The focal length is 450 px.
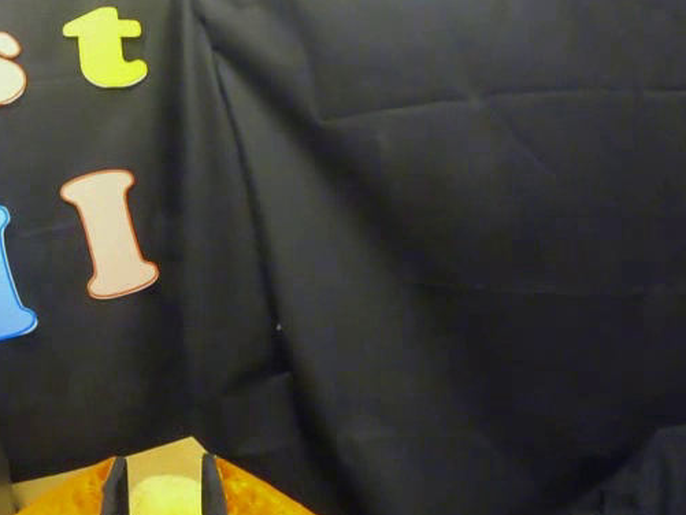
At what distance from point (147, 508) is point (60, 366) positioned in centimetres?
43.9

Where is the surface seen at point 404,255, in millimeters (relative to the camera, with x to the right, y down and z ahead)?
(123, -5, 858)

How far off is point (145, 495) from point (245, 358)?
0.506 meters

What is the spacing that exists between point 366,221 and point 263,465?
0.743m

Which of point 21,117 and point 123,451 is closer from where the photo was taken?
point 21,117

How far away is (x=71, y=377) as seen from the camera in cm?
75.5

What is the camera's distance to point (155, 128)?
931 mm

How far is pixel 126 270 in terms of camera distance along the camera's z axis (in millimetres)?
858

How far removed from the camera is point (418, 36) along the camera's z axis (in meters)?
0.774

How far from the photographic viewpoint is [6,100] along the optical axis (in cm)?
67.7

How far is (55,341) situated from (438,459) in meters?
0.872

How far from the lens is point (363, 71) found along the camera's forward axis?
836mm

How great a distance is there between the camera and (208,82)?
3.291 ft

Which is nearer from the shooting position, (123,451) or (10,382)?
(10,382)

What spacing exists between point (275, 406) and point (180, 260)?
0.473 metres

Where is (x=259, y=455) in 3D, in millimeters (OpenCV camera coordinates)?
(-181, 585, 1026)

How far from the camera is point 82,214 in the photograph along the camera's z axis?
2.609 ft

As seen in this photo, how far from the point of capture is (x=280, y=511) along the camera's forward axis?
0.321 ft

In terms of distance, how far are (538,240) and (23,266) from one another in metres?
0.987

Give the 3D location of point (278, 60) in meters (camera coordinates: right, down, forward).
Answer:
(-0.108, -0.512, 0.918)

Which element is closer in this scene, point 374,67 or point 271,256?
point 374,67
